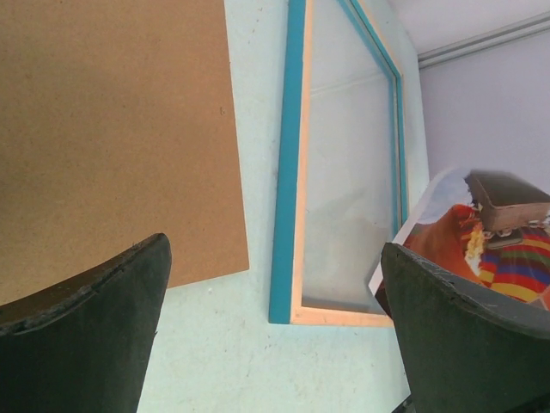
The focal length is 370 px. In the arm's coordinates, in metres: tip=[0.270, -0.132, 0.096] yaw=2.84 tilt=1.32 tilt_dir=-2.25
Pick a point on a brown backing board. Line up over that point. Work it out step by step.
Brown backing board: pixel (74, 155)
Where the gripper would land: (139, 264)
Error right in the picture: about -0.043 m
Error up in the picture: about 0.050 m
Picture right, in the arm's axes = (cos(yaw), sin(yaw)) = (cos(2.84), sin(2.84)) = (-0.955, 0.297)
Picture up, in the arm's axes = (-sin(yaw), cos(yaw)) = (-0.297, -0.955)
Move = error right * picture right + error up * picture up = -0.043 * (-0.955, 0.297) + 0.050 * (-0.297, -0.955) = (0.026, -0.061) m
Goal = tip + move = (0.270, -0.132) + (0.026, -0.061) = (0.296, -0.193) m
Distance to move = sqrt(0.026^2 + (-0.061)^2) = 0.066 m
Already lined up (within 0.02 m)? 0.066 >= 0.02, so no
